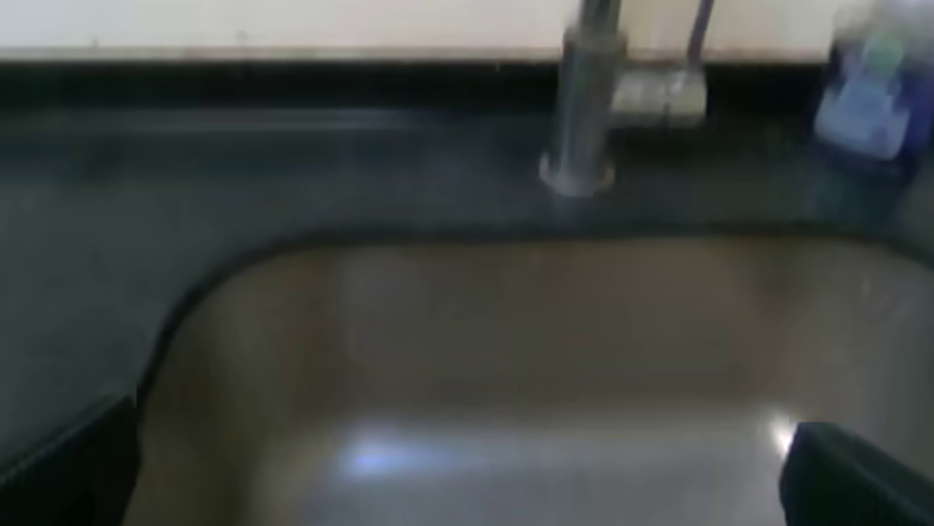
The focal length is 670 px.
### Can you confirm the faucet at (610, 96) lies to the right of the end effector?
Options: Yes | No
Yes

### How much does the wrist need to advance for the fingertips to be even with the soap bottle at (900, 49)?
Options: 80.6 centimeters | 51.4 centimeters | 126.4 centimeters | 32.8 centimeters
32.8 centimeters

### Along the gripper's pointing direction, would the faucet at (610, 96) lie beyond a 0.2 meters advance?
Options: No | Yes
Yes

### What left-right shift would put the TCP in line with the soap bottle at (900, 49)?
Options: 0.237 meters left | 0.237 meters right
0.237 meters right

